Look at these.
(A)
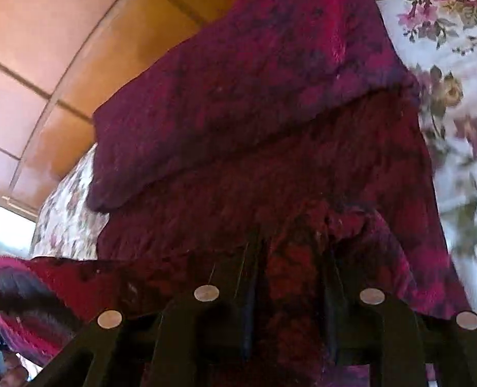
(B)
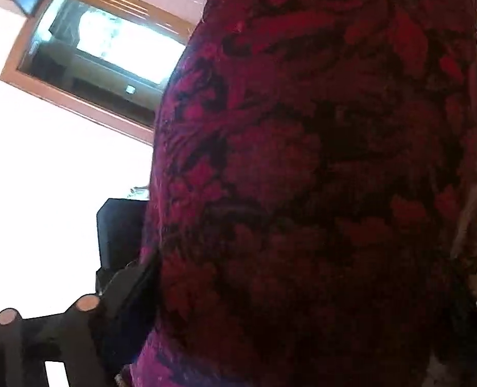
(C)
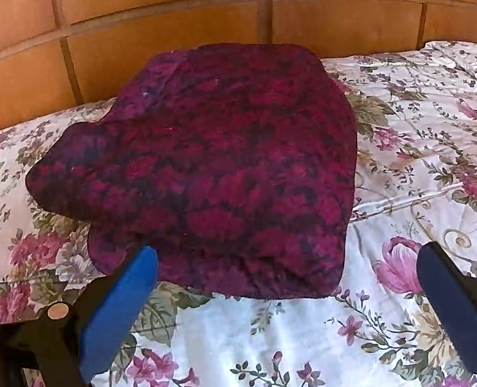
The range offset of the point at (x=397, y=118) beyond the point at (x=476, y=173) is 11.2 centimeters.
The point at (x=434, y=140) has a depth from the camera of 36.0 centimeters.
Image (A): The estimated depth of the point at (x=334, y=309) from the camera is 7.6 centimeters.
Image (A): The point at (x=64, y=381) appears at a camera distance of 5.5 centimeters.
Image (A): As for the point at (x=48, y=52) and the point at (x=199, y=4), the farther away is the point at (x=48, y=52).
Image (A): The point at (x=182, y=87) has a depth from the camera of 27.1 centimeters.
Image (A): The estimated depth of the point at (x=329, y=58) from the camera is 17.3 centimeters.
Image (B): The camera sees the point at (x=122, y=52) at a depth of 287.8 centimeters.
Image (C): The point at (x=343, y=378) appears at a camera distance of 17.2 centimeters.
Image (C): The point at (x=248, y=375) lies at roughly 18.1 centimeters from the camera.
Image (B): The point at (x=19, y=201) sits 203.9 centimeters from the camera.
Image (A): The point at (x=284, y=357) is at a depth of 8.7 centimeters.
